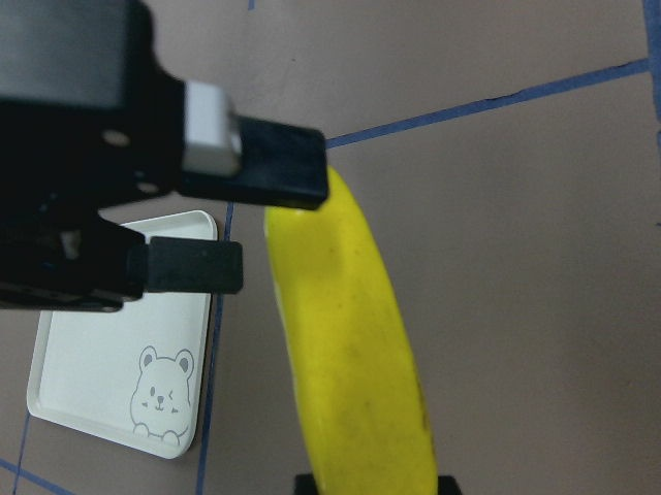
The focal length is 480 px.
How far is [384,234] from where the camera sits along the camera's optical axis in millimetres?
405

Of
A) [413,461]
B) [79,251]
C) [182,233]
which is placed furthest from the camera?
[182,233]

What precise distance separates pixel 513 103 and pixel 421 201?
10.0cm

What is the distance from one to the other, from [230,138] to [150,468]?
52.3 centimetres

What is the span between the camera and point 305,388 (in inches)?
5.10

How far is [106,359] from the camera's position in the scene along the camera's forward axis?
60.9 centimetres

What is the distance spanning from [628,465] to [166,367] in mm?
442

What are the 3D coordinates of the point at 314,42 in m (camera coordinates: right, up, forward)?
(-0.018, 0.215, 0.505)

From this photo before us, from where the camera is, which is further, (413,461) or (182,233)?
(182,233)

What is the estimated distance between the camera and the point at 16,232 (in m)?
0.126

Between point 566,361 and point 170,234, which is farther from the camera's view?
point 170,234

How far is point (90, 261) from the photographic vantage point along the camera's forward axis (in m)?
0.170

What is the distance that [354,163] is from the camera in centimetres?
44.0

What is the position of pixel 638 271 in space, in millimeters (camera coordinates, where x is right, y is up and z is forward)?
(188, -16, 292)

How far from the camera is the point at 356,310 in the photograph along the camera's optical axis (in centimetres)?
13.2

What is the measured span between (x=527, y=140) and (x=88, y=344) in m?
0.594

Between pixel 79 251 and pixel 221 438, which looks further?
pixel 221 438

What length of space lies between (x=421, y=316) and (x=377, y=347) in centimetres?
24.9

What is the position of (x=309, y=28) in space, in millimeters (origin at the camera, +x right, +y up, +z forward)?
(-24, 235, 514)

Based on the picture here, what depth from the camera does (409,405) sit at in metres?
0.127

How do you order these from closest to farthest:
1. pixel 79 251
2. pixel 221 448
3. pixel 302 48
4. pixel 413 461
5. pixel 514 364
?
pixel 413 461
pixel 79 251
pixel 514 364
pixel 221 448
pixel 302 48

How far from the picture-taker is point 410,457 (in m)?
0.123

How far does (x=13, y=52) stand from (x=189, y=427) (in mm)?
465
